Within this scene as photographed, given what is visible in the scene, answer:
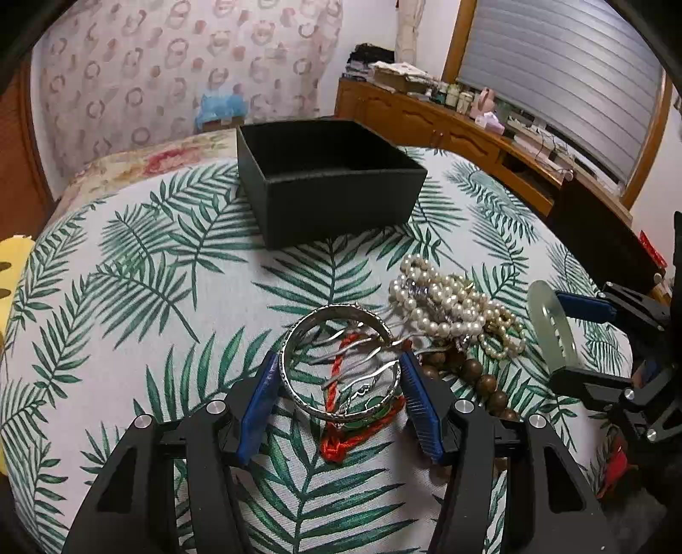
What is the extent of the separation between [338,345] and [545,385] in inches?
6.40

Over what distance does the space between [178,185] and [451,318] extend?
0.900 feet

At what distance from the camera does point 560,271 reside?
24.3 cm

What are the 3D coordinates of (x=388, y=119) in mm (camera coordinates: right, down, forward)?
(321, -1152, 1477)

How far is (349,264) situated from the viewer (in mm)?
185

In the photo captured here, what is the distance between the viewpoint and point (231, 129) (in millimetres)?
1050

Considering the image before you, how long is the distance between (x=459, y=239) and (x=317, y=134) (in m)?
0.179

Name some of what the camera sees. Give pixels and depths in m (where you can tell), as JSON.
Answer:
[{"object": "silver bangle", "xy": [336, 310]}, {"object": "palm-leaf cloth", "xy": [149, 277], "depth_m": 0.149}, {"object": "wavy silver hairpin", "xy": [362, 362], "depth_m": 0.140}, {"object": "open black box", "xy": [333, 204], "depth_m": 0.171}, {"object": "green pendant", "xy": [336, 443], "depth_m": 0.108}, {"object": "wooden cabinet", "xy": [426, 124], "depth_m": 1.261}]

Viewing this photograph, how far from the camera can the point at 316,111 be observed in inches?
71.11

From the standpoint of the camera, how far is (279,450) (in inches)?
4.10

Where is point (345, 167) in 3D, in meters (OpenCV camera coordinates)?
(0.006, -0.139, 0.276)

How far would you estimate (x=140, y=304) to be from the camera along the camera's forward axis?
5.33 inches

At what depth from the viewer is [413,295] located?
0.162 m

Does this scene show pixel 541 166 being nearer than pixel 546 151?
Yes

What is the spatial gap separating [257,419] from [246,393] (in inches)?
0.42

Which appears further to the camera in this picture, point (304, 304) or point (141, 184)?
point (141, 184)

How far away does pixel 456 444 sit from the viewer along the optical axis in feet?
0.207

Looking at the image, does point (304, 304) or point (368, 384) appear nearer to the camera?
point (368, 384)
